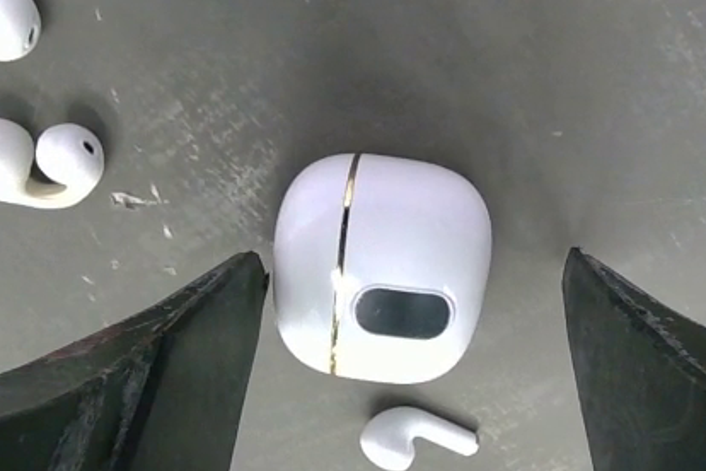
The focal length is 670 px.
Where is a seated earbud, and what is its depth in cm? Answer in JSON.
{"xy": [389, 434], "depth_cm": 17.6}
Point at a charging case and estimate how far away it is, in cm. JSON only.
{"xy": [382, 238], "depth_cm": 12.8}
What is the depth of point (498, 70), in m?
0.134
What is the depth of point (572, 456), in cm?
18.8
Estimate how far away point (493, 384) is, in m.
0.176
